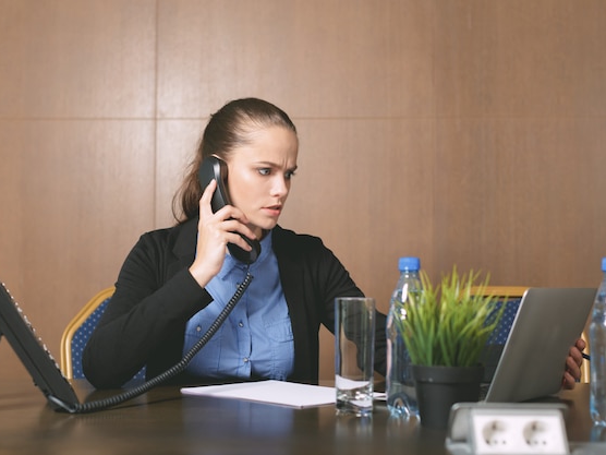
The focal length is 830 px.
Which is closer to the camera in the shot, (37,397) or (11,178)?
(37,397)

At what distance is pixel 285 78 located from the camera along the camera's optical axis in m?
3.24

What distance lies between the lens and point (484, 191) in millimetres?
3207

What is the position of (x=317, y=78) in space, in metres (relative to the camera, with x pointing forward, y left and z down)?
(3.25, -0.06, -0.58)

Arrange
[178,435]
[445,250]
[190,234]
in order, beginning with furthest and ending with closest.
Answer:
[445,250], [190,234], [178,435]

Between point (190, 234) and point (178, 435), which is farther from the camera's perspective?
point (190, 234)

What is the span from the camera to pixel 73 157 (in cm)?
324

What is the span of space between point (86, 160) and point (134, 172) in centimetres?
19

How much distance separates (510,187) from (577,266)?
1.31ft

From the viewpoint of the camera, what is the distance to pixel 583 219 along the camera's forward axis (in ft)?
10.5

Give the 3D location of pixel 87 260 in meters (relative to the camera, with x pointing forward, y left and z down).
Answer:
(3.23, 0.84, 0.13)

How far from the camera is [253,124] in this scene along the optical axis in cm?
204

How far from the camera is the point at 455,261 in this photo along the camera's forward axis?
3200 mm

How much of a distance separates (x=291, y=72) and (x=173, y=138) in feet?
1.74

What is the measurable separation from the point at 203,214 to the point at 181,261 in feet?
0.53

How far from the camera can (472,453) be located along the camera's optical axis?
0.90 meters

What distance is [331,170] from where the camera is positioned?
3.23m

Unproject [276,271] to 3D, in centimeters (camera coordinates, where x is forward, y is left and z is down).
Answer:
(206, 7, 11)

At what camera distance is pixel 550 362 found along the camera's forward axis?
139 cm

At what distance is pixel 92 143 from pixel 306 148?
84 cm

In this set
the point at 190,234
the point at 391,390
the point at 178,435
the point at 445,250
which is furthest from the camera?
the point at 445,250

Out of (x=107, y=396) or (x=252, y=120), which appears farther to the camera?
(x=252, y=120)

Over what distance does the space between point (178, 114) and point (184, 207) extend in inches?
46.5
